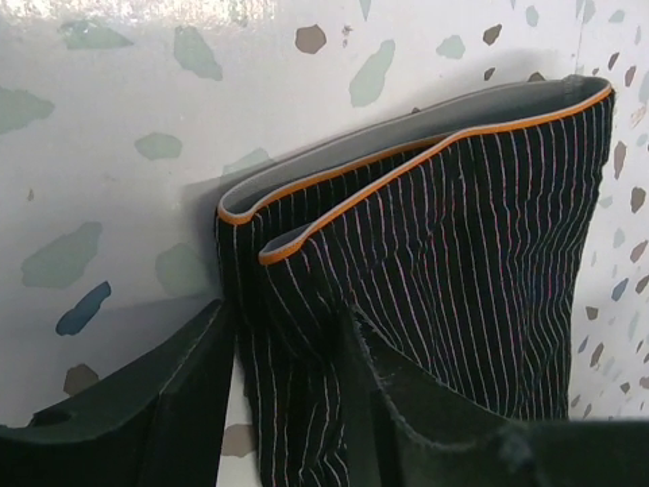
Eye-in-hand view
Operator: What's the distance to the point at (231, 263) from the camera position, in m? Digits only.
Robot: 0.143
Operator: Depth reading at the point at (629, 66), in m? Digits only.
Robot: 0.254
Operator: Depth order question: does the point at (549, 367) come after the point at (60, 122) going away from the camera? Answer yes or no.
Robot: yes
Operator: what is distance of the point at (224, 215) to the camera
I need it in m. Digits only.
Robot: 0.135
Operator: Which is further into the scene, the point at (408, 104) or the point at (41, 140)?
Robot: point at (408, 104)
